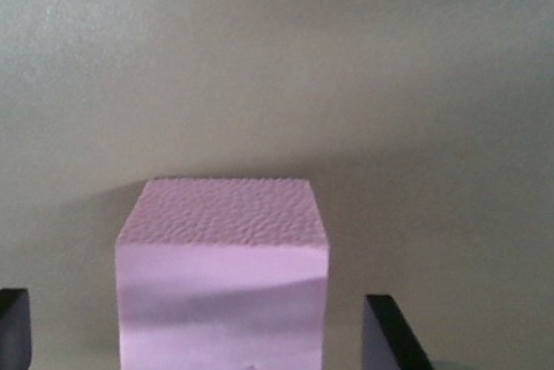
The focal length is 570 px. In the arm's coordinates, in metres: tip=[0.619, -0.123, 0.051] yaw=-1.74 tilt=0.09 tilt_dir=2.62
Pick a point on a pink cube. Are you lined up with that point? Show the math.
Pink cube: at (222, 315)
Spot straight below the gripper: (197, 324)
Gap right in the image ~ 0.007 m
Gap up in the image ~ 0.004 m
Image right, in the arm's axes = (cos(yaw), sin(yaw)) = (cos(-1.74), sin(-1.74)) = (-0.168, -0.986)
Image up, in the arm's axes = (-sin(yaw), cos(yaw)) = (0.986, -0.168)
Move = gap right * image right + gap up * image up = 0.007 * (-0.168, -0.986) + 0.004 * (0.986, -0.168) = (0.003, -0.008) m
Target = tip + move = (0.619, -0.123) + (0.003, -0.008) = (0.622, -0.131) m
Length of the move = sqrt(0.003**2 + (-0.008)**2) = 0.009 m
Lined up (within 0.02 m)? 0.009 < 0.02, so yes
